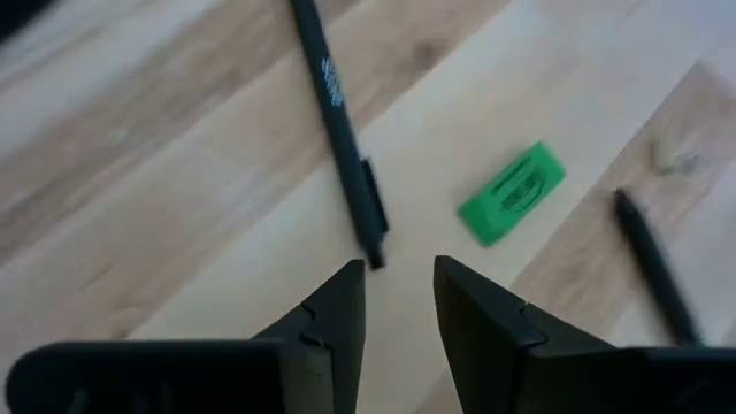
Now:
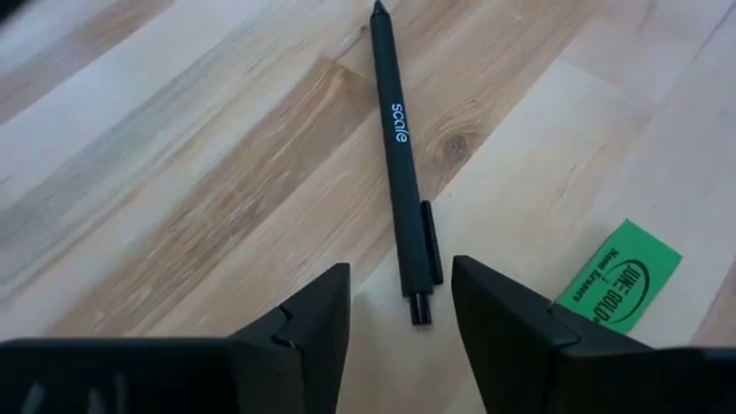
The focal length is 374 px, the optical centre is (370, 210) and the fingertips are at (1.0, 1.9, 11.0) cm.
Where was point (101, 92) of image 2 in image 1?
out of view
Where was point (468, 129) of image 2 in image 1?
[438, 41]
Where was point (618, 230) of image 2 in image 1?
[530, 148]
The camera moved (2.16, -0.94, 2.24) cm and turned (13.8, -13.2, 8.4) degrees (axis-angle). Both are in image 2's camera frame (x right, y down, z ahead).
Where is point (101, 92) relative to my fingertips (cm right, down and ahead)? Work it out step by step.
Match in image 1: out of view, so can't triangulate
Depth by eye ≈ 17.1 cm
Right of the camera ≈ -12.5 cm
Down from the camera ≈ -5.5 cm
Offset = (right, down, depth) − fingertips = (-12.5, -5.5, 17.1) − (1.0, 1.9, 11.0) = (-13.5, -7.4, 6.1) cm
Is that point where the fingertips would close? no
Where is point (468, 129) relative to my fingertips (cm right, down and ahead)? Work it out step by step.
Match in image 1: (438, 41)
Lens distortion: small
Without the rotation = (438, 41) rotated by (-13.8, 13.2, -8.4) degrees = (504, 120)
Parallax in x = 504 − 468 = 36 px
Pixels from centre = 504 − 370 = 134 px
Depth = (focal length × move right − pixels from centre × move ahead) ÷ parallax = (374 × 2.16 − 134 × 2.24) ÷ 36 = (807.84 − 300.16) ÷ 36 = 507.68 ÷ 36 = 14.1 cm
Right of the camera = (x − centre x) × depth ÷ focal length = (468 − 370) × 14.1 ÷ 374 = 3.7 cm
Down from the camera = (y − centre y) × depth ÷ focal length = (129 − 210) × 14.1 ÷ 374 = -3.1 cm
Offset = (right, down, depth) − fingertips = (3.7, -3.1, 14.1) − (1.0, 1.9, 11.0) = (2.7, -5.0, 3.1) cm
Is that point where the fingertips would close? no
